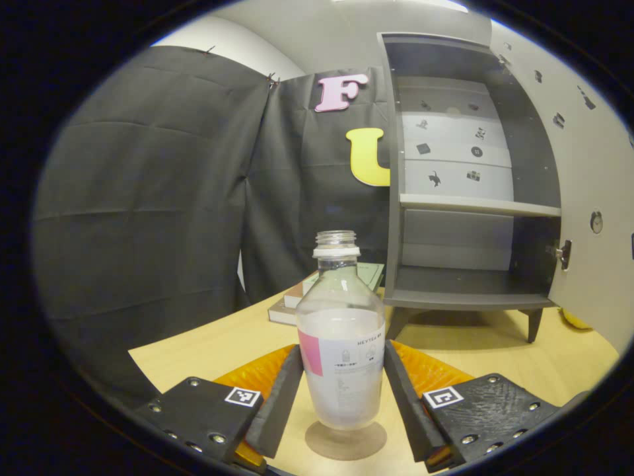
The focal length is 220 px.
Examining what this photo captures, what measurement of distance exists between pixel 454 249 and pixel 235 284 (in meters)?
0.990

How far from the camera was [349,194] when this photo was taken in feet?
2.849

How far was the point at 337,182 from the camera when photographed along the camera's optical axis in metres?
0.888

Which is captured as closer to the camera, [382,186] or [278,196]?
[382,186]

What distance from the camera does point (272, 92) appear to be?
1.066m

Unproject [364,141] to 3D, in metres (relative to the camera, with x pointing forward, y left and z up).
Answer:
(0.823, -0.196, 0.486)

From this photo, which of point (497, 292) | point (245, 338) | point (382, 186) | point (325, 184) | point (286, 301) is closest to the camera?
point (497, 292)

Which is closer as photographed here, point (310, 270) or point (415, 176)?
point (415, 176)

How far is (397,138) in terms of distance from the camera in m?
0.343

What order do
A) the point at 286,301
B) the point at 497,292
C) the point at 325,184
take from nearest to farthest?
the point at 497,292 → the point at 286,301 → the point at 325,184

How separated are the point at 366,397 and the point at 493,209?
0.401 meters

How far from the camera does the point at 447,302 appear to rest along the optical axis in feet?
1.007

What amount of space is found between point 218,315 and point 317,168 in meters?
0.942

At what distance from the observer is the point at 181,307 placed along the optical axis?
754mm

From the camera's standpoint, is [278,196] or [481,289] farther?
[278,196]

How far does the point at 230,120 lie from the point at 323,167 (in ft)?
2.026

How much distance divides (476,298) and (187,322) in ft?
3.498

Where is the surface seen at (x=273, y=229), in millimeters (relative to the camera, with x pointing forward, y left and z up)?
(1040, 217, 47)

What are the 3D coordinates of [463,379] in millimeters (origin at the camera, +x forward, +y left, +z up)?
(65, -73, -85)

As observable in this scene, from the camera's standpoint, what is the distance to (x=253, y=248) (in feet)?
3.541

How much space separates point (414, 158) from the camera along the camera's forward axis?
573mm

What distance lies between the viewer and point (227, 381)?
0.084 m

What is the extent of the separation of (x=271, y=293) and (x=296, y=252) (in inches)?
12.78
